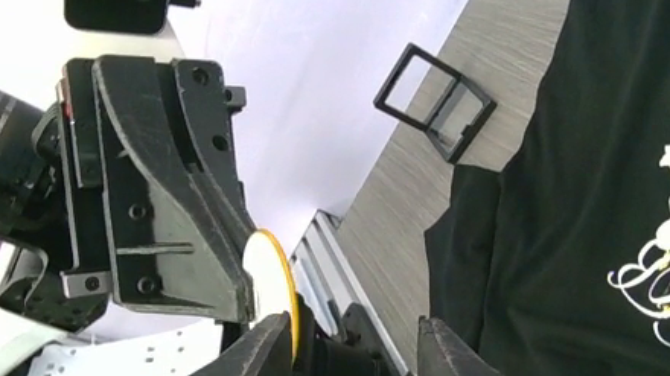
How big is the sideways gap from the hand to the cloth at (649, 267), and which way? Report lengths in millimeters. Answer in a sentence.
The lateral offset of the cloth at (649, 267) from the gripper fingertips is 171 mm right.

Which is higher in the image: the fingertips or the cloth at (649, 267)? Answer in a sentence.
In the image, the cloth at (649, 267) appears higher than the fingertips.

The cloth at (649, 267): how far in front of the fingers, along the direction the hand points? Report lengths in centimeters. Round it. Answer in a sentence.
Along the gripper's pointing direction, the cloth at (649, 267) lies ahead of the fingertips by 14 cm.

